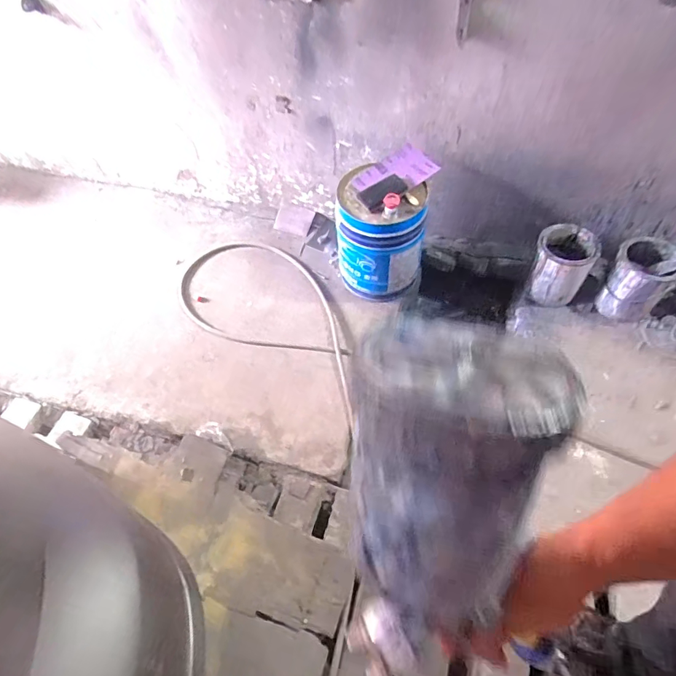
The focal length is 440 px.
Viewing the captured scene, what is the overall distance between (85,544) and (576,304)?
1.423 meters

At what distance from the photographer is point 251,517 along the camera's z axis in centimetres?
111.8

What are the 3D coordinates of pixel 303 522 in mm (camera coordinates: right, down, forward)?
(-86, 466, 1106)

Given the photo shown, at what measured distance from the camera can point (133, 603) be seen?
1.545 feet

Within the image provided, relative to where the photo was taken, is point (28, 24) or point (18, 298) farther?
point (18, 298)

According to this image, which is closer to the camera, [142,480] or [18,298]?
[142,480]

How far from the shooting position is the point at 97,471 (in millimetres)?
1209

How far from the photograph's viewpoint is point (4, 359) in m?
1.551

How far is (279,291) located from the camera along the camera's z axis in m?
1.548

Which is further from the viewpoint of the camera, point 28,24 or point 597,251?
point 28,24

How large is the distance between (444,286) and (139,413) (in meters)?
1.163

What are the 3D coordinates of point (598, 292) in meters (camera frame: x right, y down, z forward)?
(0.812, -0.143, 1.367)

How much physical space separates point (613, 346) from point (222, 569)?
49.40 inches

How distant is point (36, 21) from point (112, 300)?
0.925 m

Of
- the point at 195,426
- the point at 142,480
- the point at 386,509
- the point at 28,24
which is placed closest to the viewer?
the point at 386,509

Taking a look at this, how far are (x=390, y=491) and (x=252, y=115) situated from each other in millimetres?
1554

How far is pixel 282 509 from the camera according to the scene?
1.131m

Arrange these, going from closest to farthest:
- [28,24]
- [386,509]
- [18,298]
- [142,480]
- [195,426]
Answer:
[386,509]
[142,480]
[195,426]
[28,24]
[18,298]

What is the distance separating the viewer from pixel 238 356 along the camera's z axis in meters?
1.401

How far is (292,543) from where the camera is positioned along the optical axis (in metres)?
1.080

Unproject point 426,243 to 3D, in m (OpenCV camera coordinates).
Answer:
(0.333, -0.357, 1.656)

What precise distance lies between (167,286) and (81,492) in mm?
1175

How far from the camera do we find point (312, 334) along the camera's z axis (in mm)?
1426
